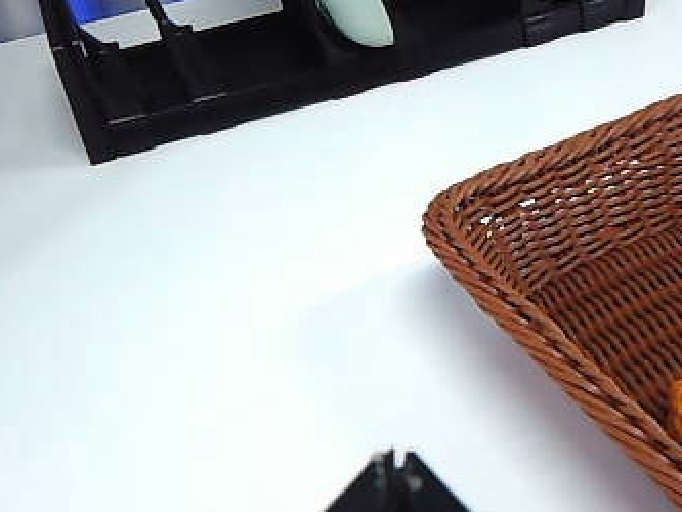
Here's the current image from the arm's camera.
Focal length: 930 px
What's the depth of the basket located at (x=646, y=252) in this frame in cm? Return JSON.
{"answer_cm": 45.6}
the depth at the black dish rack located at (x=310, y=54) in cm? Return JSON.
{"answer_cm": 63.7}
Depth reading at point (x=603, y=396) in cm? Return JSON.
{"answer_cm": 31.5}
please estimate depth for point (x=58, y=334)
(Unit: cm) Return JSON.
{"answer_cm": 47.7}
